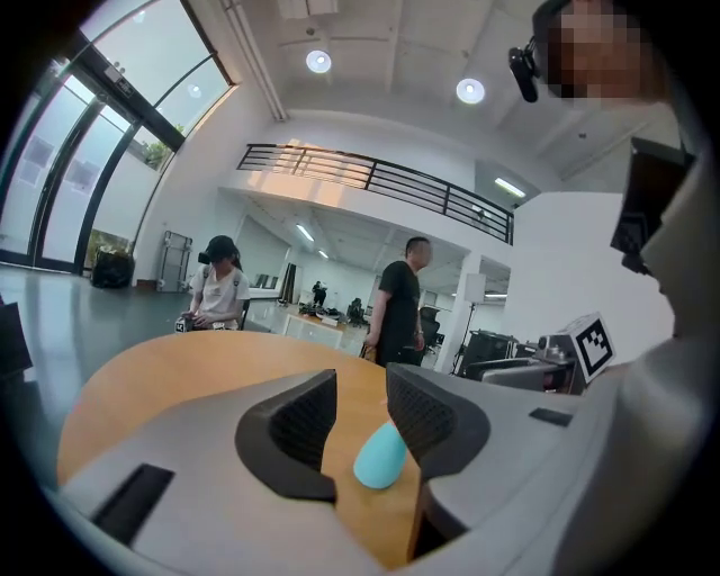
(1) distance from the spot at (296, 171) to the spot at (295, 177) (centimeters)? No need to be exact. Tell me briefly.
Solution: From the spot at (296, 171) to the spot at (295, 177) it is 44 cm.
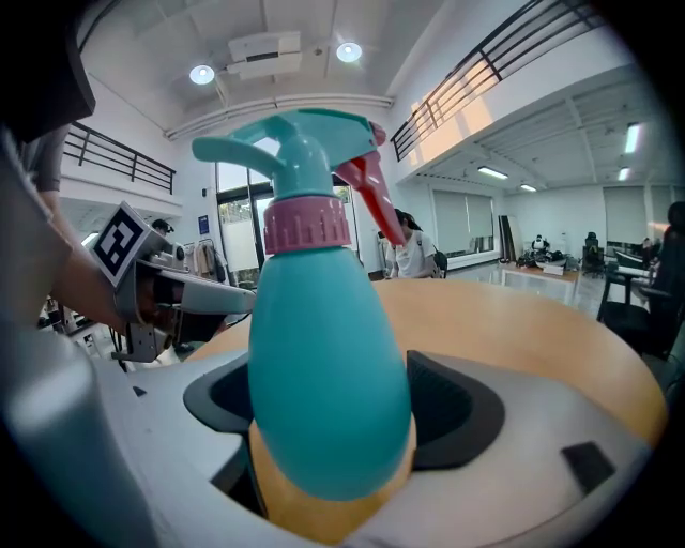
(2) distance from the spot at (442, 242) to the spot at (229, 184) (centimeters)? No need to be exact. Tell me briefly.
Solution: From the spot at (442, 242) to the spot at (229, 184) it is 614 cm.
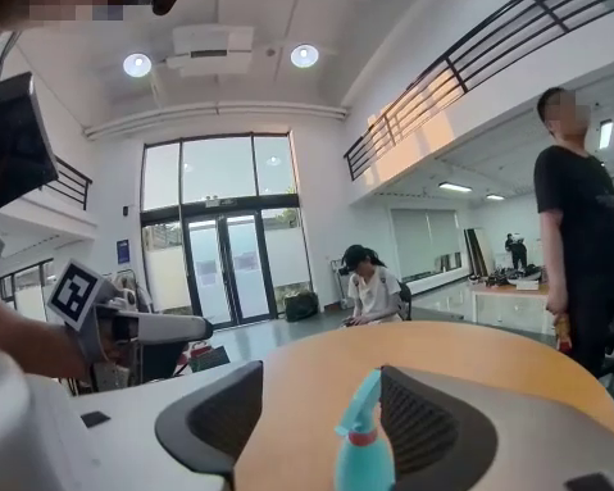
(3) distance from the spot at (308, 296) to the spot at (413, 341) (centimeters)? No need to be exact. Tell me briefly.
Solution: From the spot at (308, 296) to the spot at (413, 341) it is 329 cm.
